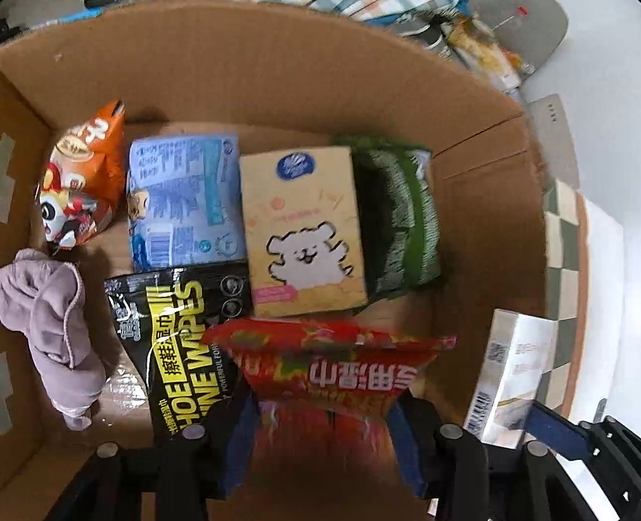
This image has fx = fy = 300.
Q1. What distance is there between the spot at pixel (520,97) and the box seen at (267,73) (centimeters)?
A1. 108.9cm

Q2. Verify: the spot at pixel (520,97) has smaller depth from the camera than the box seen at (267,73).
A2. no

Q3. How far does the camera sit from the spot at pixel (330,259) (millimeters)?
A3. 159mm

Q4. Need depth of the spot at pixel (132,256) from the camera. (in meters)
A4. 0.155m

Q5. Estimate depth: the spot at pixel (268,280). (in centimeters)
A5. 15.6cm

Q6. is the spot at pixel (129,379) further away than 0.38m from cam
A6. no

